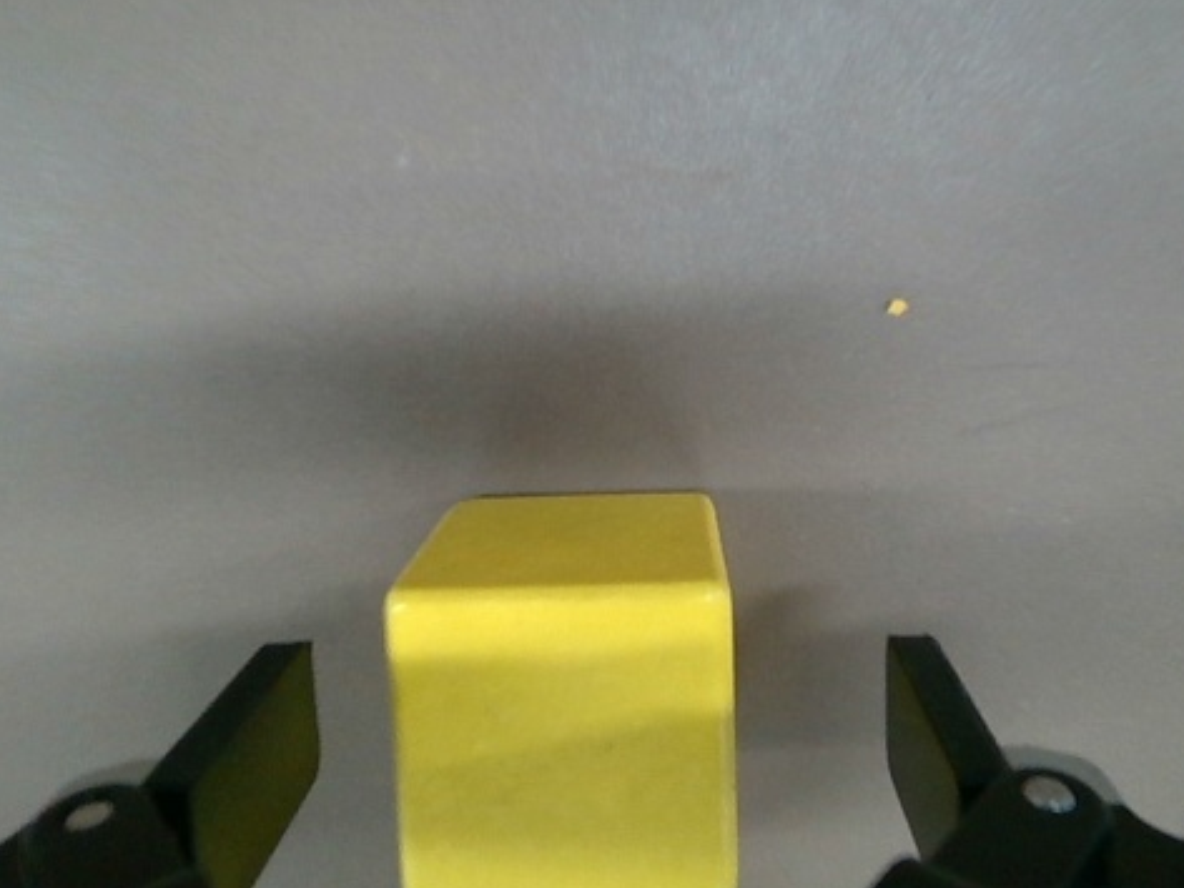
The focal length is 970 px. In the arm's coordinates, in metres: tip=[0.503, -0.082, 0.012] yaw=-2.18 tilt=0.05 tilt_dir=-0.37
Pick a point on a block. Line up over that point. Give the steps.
Block: pixel (563, 688)
Spot straight below the gripper: (602, 658)
Offset right in the image: about -0.003 m
Offset up in the image: about 0.010 m (measured in the arm's xy plane; from this camera angle, the point appears below the landing spot)
Image right, in the arm's axes = (cos(yaw), sin(yaw)) = (cos(-2.18), sin(-2.18)) = (-0.572, -0.820)
Image up, in the arm's axes = (-sin(yaw), cos(yaw)) = (0.820, -0.572)
Move = offset right * image right + offset up * image up = -0.003 * (-0.572, -0.820) + 0.010 * (0.820, -0.572) = (0.010, -0.003) m
Goal = tip + move = (0.503, -0.082) + (0.010, -0.003) = (0.513, -0.085) m
Distance to move = sqrt(0.010^2 + (-0.003)^2) = 0.010 m
Lined up already (within 0.02 m)? 0.010 < 0.02, so yes
